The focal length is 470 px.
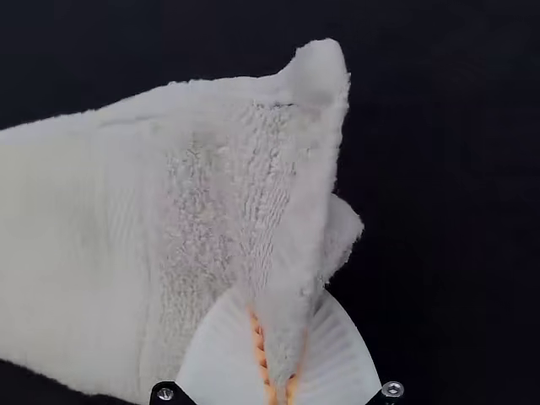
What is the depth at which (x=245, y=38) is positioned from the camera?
19.1 centimetres

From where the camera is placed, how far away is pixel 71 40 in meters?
0.223

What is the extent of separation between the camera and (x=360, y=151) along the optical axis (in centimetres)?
17.0

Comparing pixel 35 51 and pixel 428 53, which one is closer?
pixel 428 53

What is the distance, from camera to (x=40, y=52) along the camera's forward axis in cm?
23.1

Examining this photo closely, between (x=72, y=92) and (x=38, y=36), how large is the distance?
0.072 m

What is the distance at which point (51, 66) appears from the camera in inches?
8.81

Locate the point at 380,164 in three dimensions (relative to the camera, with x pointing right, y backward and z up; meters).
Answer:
(0.038, -0.167, 0.018)

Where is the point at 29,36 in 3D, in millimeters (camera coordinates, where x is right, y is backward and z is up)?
(-161, -240, 115)

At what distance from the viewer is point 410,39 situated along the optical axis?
17.2 centimetres

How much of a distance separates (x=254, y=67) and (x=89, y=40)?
103 mm

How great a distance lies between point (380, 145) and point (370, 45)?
4.4 centimetres

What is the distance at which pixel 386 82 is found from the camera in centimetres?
17.2

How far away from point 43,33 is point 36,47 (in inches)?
0.41

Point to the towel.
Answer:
[85,253]

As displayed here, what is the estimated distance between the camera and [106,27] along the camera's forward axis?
0.216 meters
